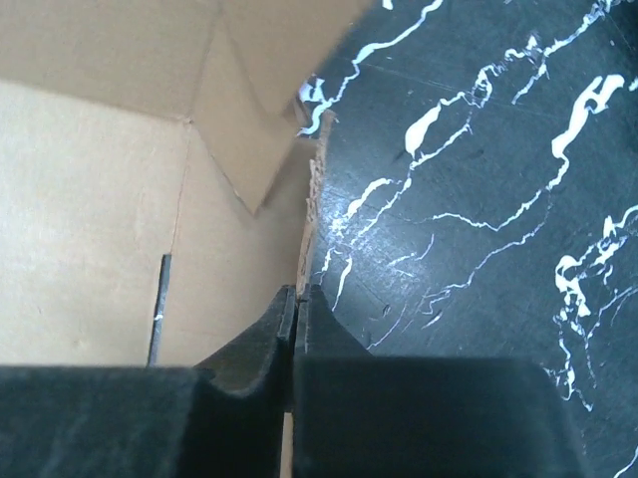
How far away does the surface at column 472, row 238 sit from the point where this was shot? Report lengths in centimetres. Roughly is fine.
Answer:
The range from the camera to the surface at column 472, row 238 is 21 cm.
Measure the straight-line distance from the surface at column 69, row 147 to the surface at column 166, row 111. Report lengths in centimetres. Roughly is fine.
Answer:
distance from the surface at column 69, row 147 to the surface at column 166, row 111 is roughly 5 cm
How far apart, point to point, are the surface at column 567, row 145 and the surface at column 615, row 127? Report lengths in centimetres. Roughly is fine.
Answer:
distance from the surface at column 567, row 145 to the surface at column 615, row 127 is roughly 3 cm
